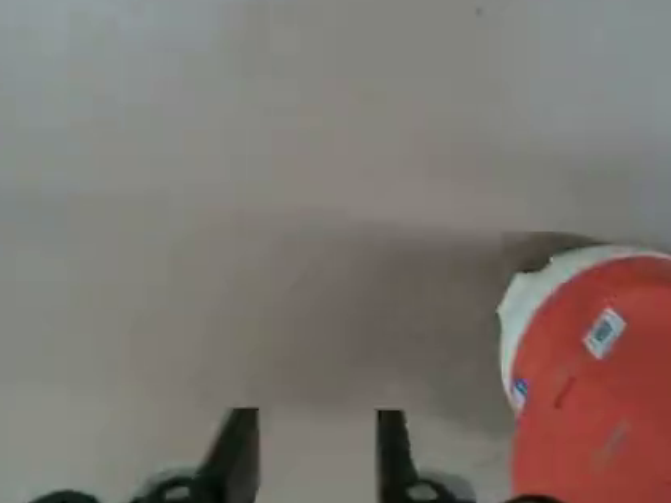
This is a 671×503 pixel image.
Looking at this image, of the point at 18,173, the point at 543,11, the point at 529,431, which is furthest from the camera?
the point at 18,173

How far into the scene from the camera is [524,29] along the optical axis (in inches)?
18.65

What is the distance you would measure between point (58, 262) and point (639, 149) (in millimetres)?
496

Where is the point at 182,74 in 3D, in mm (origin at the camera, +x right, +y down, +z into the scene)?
(-120, -140, 487)

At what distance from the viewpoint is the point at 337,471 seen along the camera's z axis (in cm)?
58.7

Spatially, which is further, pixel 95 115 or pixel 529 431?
pixel 95 115

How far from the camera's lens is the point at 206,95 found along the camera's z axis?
49.2cm

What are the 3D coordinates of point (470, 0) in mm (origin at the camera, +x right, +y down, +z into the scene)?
(104, -193, 469)

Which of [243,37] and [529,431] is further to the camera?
[243,37]

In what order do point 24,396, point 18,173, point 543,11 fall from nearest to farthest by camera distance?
point 543,11 < point 18,173 < point 24,396

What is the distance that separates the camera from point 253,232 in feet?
1.716

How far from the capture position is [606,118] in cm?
49.2

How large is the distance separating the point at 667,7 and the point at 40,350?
0.595 meters

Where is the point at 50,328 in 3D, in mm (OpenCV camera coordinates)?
(-250, 67, 550)

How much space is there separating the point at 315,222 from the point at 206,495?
16.27 inches

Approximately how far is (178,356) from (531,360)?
0.305 metres

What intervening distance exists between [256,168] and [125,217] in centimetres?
11.9

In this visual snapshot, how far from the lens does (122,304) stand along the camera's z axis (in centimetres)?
54.3

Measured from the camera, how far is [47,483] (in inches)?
23.44

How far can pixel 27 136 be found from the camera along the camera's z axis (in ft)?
1.652

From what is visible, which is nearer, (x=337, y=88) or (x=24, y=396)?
(x=337, y=88)

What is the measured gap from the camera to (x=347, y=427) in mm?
574

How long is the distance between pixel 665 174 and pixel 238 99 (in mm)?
355
